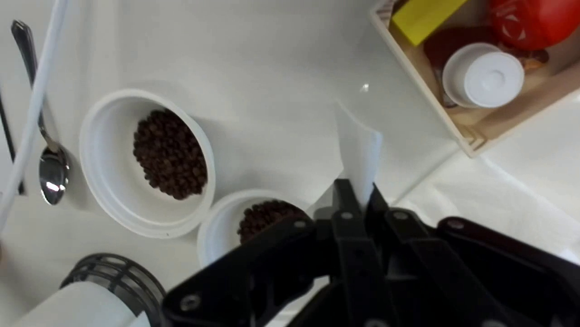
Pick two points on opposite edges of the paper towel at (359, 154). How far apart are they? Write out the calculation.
Physical span ≈ 1.9 cm
Endpoints: (340, 157), (379, 152)
Span in the image = √((379 − 340)² + (157 − 152)²) = 39 px
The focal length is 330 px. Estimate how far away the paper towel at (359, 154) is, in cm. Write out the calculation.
Depth = focal length × physical span / span in the image = 330 × 1.9 / 39 = 16.1 cm
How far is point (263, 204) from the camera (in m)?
0.364
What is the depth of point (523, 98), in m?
0.270
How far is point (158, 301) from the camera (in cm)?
44.5
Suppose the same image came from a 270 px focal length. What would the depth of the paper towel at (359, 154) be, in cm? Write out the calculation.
Depth = focal length × physical span / span in the image = 270 × 1.9 / 39 = 13.2 cm
